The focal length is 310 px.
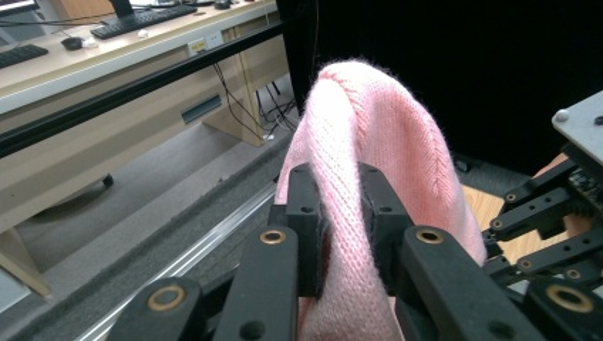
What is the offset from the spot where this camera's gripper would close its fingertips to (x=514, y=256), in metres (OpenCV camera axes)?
(0.306, 0.120, 0.341)

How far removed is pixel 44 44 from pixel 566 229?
162.8 cm

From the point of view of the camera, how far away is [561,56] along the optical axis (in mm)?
953

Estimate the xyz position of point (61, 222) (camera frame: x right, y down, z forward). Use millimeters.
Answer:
(-1154, 249, 1470)

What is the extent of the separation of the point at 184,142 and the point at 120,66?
0.841 m

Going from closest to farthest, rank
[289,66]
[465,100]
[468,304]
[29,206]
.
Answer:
[468,304]
[29,206]
[465,100]
[289,66]

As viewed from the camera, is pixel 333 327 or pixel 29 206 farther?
pixel 29 206

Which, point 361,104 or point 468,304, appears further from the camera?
point 361,104

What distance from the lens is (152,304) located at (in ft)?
0.176

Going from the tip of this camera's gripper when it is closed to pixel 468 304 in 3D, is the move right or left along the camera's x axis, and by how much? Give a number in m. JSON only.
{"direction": "right", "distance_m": 0.018}

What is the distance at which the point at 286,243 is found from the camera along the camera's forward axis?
2.71 inches

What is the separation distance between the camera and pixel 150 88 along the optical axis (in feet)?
2.892

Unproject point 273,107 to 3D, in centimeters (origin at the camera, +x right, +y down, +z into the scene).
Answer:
(-19.2, -43.1, 210.2)

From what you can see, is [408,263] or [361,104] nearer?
[408,263]

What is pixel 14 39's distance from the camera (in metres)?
1.244

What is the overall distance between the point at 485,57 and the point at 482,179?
535 mm

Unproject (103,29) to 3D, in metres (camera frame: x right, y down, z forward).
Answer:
(-0.795, -0.566, 1.223)

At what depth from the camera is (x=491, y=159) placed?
133.6 centimetres

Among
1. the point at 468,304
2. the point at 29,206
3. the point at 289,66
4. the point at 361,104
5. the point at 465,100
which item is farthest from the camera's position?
the point at 289,66

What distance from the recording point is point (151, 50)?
3.733ft

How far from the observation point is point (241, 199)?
1468 mm

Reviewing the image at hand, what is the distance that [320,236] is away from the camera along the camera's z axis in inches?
3.29

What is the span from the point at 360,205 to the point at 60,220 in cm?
184.0

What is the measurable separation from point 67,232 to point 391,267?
5.771 ft

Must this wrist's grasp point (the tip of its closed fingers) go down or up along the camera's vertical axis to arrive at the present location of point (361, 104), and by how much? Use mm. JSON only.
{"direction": "up", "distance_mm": 31}

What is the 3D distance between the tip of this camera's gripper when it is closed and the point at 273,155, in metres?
1.603

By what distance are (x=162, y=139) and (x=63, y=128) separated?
582 mm
